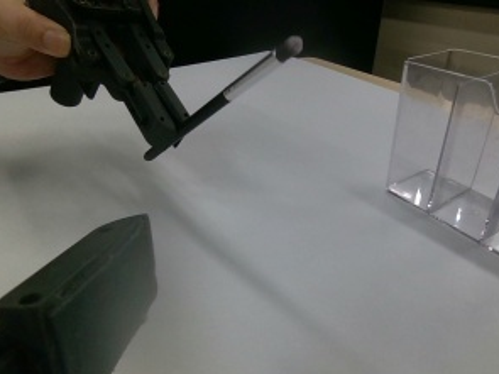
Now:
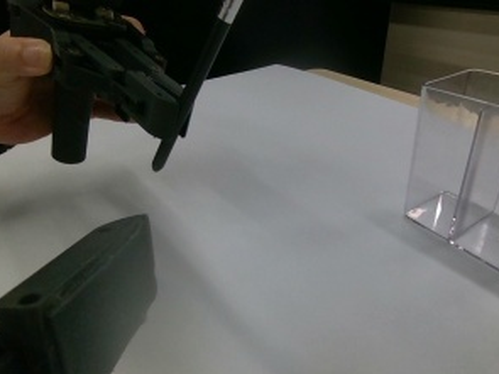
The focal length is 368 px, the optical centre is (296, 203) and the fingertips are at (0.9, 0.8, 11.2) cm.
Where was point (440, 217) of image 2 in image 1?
[420, 192]
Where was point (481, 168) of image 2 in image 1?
[458, 141]
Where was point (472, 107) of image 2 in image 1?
[449, 83]
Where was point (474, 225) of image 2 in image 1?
[452, 200]
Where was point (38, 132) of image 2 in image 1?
[38, 71]
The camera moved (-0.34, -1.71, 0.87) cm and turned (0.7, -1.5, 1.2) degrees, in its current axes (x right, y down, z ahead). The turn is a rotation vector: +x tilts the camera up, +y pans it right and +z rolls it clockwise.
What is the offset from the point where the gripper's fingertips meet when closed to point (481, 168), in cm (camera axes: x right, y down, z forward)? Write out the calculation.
In image 1: (458, 141)
Lens distortion: small
Without the rotation = (458, 141) rotated by (-0.7, 1.5, -1.2) degrees = (468, 141)
Disparity in y = 141 - 168 = -27 px
Pixels from centre = 141 - 203 = -62 px
Depth = (focal length * move down - pixels from centre * move ahead) / disparity = (368 * (-1.71) - (-62) * 0.87) / (-27) = (-629.28 - (-53.94)) / (-27) = -575.34 / (-27) = 21.3 cm
Right of the camera = (x - centre x) * depth / focal length = (481 - 296) * 21.3 / 368 = 10.7 cm
Down from the camera = (y - centre y) * depth / focal length = (168 - 203) * 21.3 / 368 = -2.0 cm
From the fingertips = (right, down, depth) - fingertips = (10.7, -2.0, 21.3) - (0.9, 0.8, 11.2) = (9.8, -2.8, 10.1) cm
Between the fingers? no
